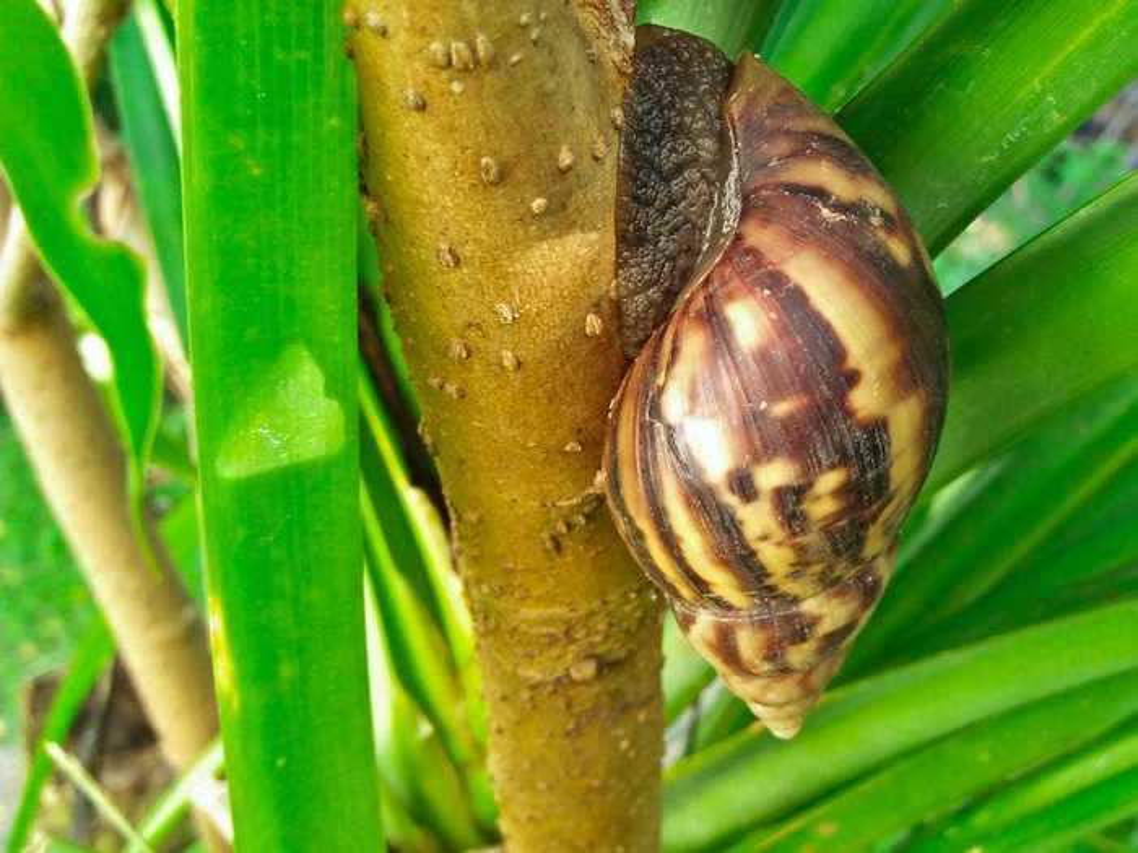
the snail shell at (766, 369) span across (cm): 3.7
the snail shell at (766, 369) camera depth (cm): 20.7
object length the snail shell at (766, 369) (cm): 7.7
